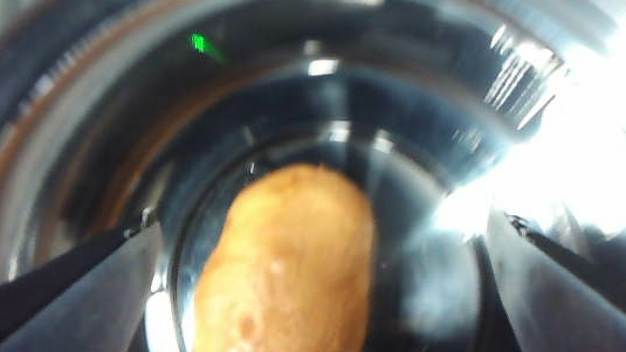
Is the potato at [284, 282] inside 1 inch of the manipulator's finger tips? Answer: nope
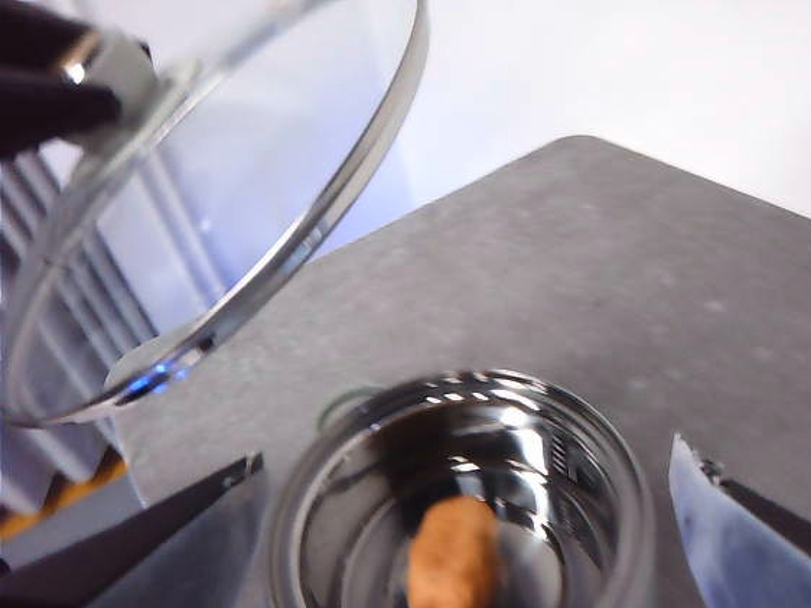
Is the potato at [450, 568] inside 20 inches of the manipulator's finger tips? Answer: yep
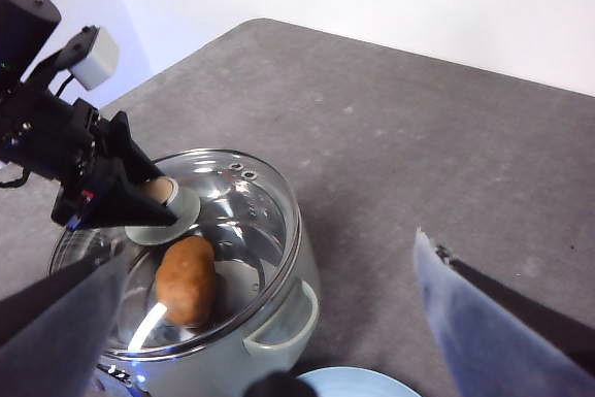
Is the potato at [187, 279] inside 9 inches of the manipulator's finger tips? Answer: nope
